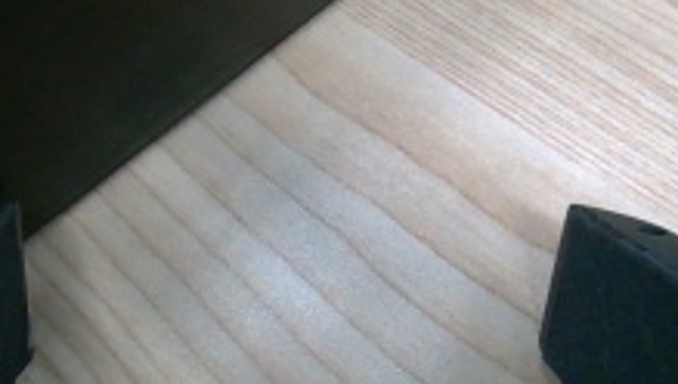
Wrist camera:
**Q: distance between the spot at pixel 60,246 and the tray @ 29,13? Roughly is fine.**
45 mm.

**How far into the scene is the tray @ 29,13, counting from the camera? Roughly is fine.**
72 mm.

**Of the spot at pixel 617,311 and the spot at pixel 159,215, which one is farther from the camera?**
The spot at pixel 159,215.

